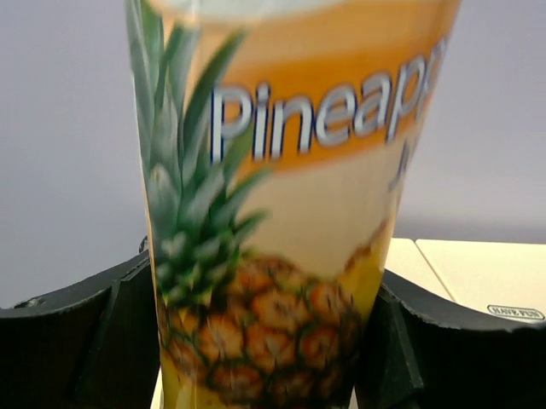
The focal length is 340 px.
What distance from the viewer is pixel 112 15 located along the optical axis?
233 millimetres

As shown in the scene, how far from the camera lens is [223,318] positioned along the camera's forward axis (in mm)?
74

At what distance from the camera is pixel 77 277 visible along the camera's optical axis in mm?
325

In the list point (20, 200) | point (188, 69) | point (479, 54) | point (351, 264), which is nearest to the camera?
point (188, 69)

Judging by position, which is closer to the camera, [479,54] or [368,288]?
[368,288]

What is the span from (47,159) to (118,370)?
0.826 feet

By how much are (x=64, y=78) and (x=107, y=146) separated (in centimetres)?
5.7

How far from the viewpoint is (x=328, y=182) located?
6.2 cm

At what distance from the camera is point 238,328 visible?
0.245 feet

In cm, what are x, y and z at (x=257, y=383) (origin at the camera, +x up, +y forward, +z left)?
(-4.4, 8.3, 0.4)

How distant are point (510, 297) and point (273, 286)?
263mm

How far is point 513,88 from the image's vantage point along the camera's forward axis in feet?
0.912

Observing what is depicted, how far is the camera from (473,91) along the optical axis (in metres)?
0.276

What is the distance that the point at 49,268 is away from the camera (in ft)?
1.049

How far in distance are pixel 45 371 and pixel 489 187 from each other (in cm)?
36.4

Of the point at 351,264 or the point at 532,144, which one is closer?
the point at 351,264

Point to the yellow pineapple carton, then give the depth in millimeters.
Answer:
(281, 213), 63 millimeters

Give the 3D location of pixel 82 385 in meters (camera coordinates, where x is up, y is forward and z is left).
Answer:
(-0.040, 0.073, 0.042)
